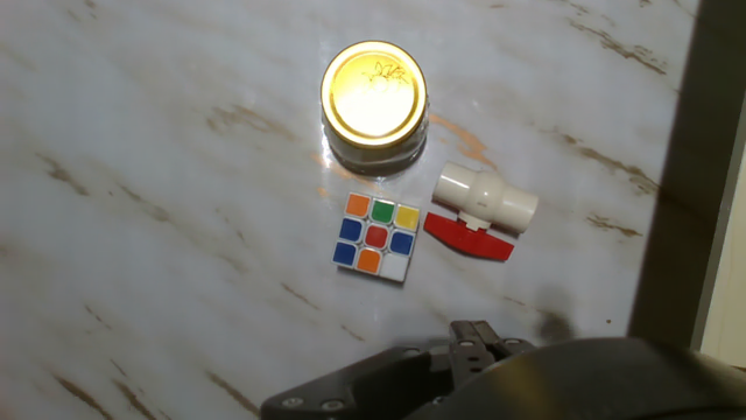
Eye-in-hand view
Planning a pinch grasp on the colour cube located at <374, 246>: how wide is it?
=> 5.4 cm
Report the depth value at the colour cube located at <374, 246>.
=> 38.0 cm
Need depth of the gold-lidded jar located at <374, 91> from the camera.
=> 35.1 cm
